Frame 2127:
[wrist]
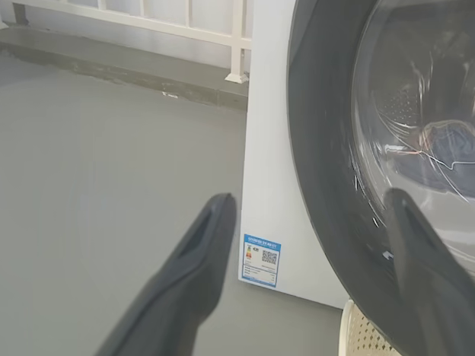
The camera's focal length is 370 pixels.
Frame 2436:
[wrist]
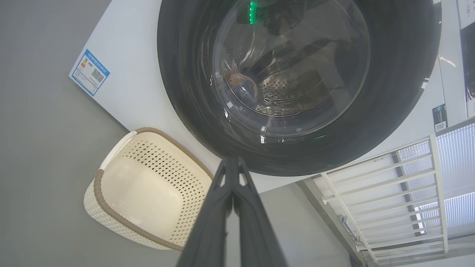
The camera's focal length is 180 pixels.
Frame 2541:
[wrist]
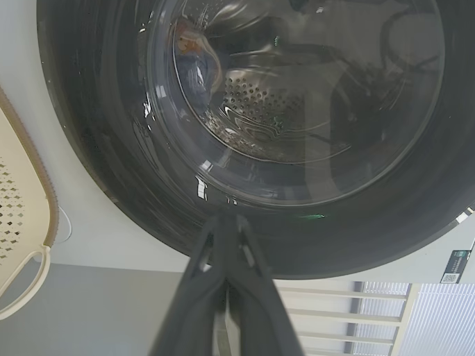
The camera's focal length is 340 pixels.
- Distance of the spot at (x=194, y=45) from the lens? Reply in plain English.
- It's roughly 346 mm from the lens.
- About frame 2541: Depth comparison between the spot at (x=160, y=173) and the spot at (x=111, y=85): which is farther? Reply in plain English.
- Probably the spot at (x=160, y=173).
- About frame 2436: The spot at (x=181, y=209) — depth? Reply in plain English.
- Its depth is about 544 mm.
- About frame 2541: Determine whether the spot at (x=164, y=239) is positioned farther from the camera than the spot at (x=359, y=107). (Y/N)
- Y
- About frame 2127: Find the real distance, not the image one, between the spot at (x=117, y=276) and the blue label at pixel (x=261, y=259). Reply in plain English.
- 262 mm
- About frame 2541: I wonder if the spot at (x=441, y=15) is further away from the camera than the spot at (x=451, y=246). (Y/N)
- N
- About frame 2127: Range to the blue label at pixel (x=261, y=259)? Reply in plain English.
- 655 mm, roughly.
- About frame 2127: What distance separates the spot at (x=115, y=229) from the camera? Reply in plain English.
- Approximately 837 mm.
